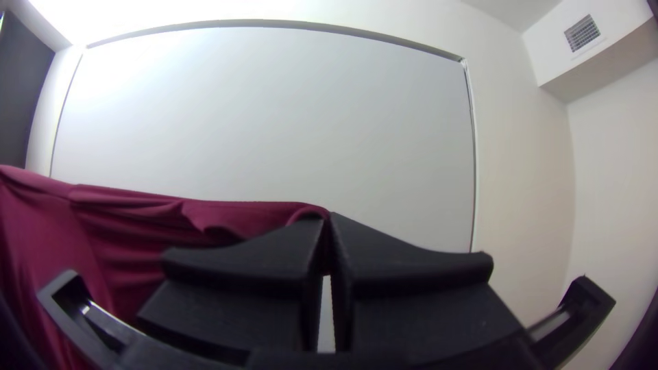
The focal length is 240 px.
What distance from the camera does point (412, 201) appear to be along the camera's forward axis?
2.284 feet

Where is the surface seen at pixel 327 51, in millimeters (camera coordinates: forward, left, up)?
(728, 8, 353)

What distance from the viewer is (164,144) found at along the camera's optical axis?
0.588m

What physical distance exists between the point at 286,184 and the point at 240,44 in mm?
491

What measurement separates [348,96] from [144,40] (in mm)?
850

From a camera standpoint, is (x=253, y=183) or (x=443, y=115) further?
(x=443, y=115)

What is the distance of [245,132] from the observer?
0.641 metres

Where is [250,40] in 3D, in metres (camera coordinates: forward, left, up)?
(0.692, 0.267, 0.395)

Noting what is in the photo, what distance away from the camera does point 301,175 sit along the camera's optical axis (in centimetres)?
64.9

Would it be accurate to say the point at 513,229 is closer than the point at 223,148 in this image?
No

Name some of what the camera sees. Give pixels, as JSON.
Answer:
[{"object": "shirt", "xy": [136, 233]}]

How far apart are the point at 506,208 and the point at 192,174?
45.61 inches

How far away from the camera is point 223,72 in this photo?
65.9cm

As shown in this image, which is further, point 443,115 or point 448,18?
point 448,18

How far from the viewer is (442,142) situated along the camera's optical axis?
2.458ft

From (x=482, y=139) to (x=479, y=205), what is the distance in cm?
25.9

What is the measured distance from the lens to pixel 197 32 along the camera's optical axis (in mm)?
667

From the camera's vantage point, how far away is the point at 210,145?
0.616 metres
